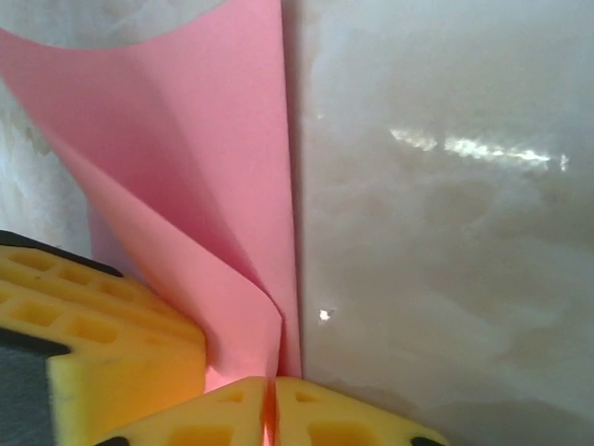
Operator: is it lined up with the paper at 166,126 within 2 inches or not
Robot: no
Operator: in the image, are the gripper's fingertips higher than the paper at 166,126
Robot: No.
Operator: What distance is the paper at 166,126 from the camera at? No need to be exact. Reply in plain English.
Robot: Looks like 4 inches.
